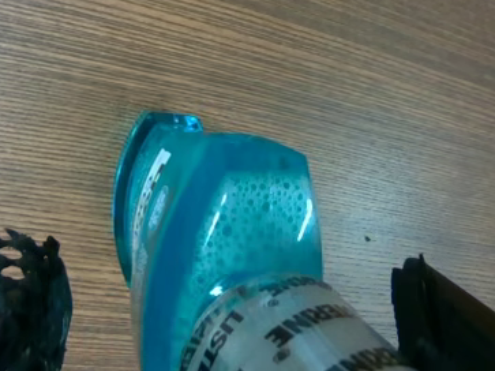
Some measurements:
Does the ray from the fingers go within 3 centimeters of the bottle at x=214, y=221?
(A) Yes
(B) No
A
